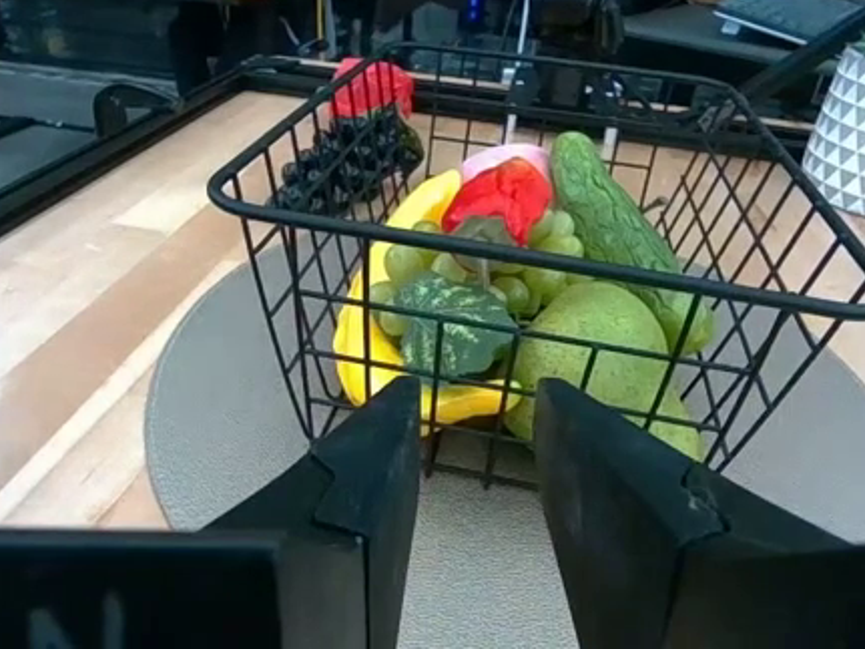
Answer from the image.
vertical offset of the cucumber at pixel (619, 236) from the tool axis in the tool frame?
2.7 centimetres down
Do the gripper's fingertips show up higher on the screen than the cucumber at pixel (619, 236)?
No
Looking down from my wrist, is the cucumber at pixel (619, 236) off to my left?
No
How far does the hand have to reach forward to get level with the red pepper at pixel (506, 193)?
About 21.7 centimetres
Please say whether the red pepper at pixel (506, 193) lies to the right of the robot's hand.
Yes
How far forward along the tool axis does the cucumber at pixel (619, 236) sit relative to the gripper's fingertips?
About 21.5 centimetres
